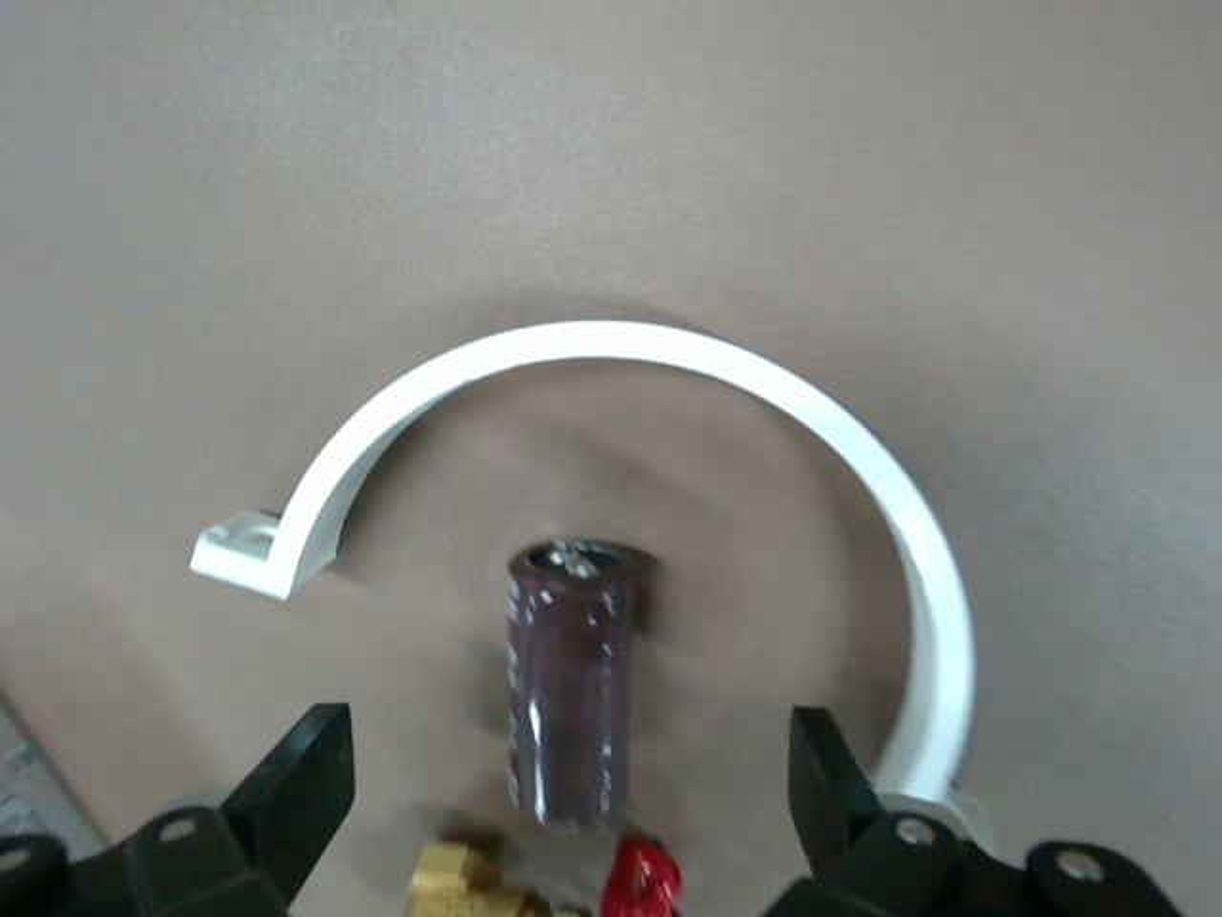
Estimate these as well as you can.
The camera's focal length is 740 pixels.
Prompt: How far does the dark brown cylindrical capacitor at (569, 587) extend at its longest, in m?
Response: 0.066

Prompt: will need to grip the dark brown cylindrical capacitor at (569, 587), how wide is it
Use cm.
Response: 2.6

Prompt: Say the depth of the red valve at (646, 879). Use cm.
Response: 17.7

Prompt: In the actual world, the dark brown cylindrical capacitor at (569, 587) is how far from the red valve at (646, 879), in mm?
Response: 77

